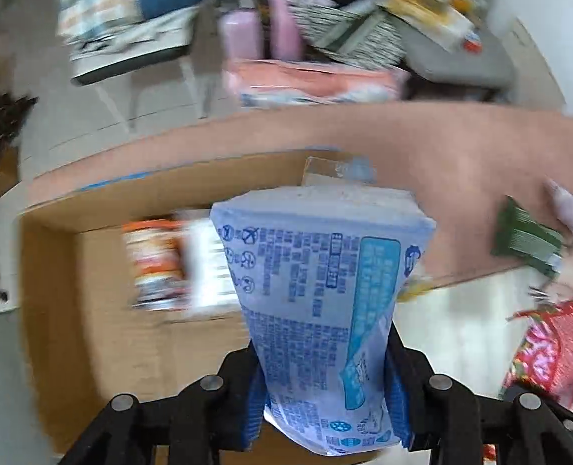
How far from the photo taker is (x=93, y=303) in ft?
1.059

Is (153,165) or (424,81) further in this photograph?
(424,81)

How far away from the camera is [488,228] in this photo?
33.7 centimetres

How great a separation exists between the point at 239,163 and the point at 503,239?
32.8cm

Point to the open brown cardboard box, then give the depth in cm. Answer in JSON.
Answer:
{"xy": [87, 304], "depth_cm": 32.3}

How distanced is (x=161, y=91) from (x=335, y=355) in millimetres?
1390

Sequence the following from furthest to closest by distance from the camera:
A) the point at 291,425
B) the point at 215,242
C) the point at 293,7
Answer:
the point at 293,7
the point at 215,242
the point at 291,425

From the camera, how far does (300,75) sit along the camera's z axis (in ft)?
2.612

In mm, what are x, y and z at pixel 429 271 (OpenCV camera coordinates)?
(167, 46, 330)

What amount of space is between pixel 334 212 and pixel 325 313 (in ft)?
0.092

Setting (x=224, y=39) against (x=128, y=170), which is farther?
(x=224, y=39)

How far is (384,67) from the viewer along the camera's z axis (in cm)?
78.3

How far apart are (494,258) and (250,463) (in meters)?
0.368

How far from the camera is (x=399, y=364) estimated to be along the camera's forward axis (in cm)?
8.4

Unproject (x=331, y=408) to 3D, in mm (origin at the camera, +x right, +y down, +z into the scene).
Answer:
(14, 59, 90)

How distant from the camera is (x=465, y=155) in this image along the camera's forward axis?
35.3cm

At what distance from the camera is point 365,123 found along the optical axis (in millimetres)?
360

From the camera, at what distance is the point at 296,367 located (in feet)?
0.289
